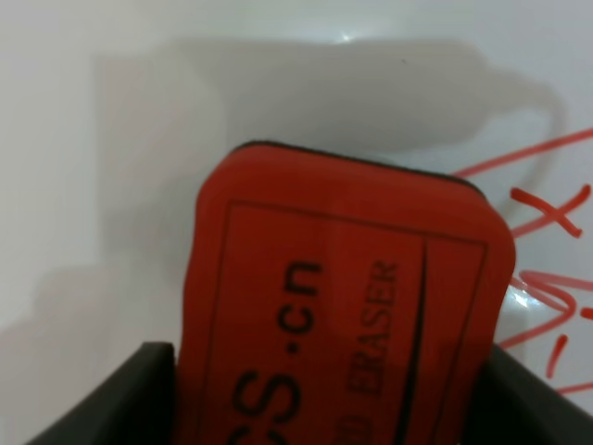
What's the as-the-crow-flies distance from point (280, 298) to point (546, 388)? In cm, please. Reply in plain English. Close to 5 cm.
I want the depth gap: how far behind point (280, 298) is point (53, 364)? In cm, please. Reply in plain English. It's 8 cm deeper.
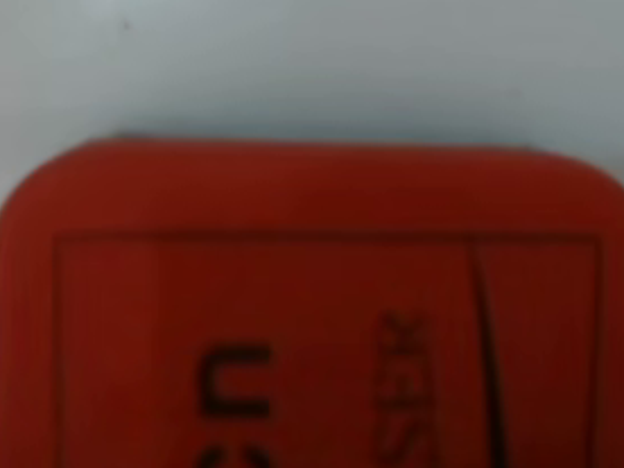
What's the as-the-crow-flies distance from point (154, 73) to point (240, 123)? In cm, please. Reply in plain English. Close to 1 cm.
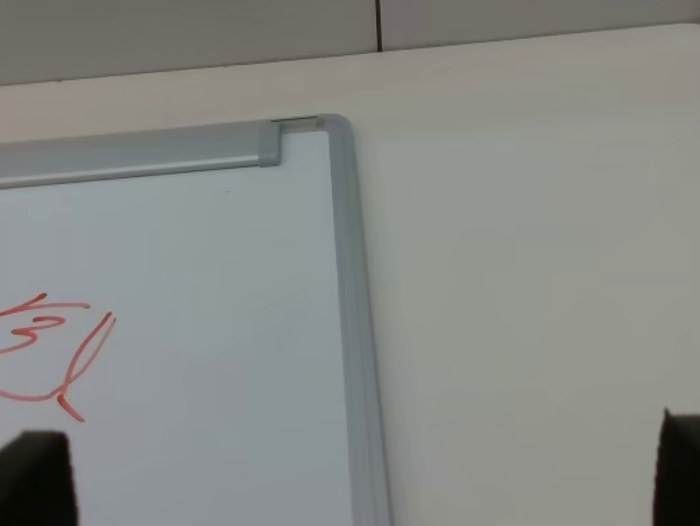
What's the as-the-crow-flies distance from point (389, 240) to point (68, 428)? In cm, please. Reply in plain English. Close to 22 cm.
